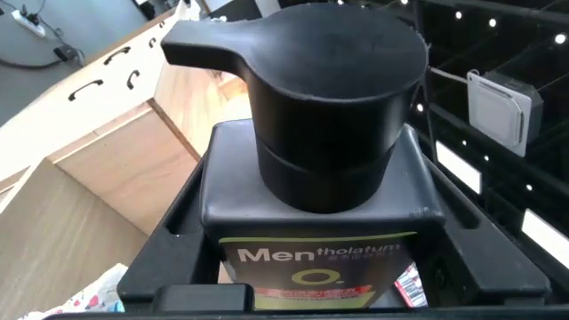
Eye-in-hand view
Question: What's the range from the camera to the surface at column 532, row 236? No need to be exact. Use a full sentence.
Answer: From the viewpoint of this photo, the surface at column 532, row 236 is 4.0 meters away.

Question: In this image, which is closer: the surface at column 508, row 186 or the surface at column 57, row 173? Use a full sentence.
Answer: The nearer to the camera, of the surface at column 508, row 186 and the surface at column 57, row 173, is the surface at column 57, row 173.

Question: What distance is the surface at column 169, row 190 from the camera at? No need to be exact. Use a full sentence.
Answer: Measured from the camera, the surface at column 169, row 190 is 0.7 meters away.

